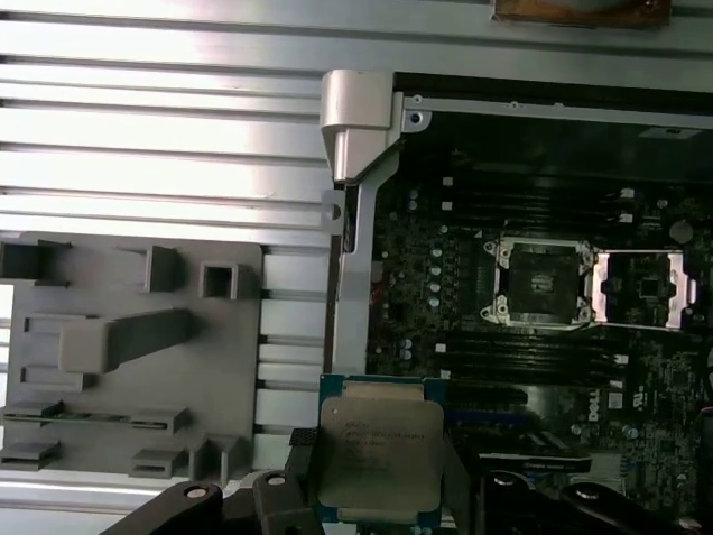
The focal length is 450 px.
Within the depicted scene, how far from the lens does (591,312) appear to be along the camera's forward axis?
36.9 cm

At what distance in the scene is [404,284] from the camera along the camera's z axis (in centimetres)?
37.4

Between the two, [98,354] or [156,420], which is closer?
[98,354]

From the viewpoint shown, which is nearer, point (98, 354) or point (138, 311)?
point (98, 354)

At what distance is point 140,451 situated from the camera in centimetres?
37.6

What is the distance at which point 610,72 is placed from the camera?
0.404 meters

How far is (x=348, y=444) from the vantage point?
152mm

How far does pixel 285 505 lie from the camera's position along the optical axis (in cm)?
9.6

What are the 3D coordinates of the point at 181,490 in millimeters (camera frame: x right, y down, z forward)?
(-40, 51, 101)

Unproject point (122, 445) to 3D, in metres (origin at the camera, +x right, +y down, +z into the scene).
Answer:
(-0.205, 0.157, 0.385)

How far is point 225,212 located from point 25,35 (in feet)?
0.813

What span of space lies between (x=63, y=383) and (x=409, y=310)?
0.993 ft

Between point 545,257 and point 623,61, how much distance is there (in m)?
0.202

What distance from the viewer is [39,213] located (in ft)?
1.308

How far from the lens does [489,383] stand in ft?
1.215

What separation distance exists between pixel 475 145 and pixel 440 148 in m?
0.029

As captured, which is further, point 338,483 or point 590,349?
point 590,349
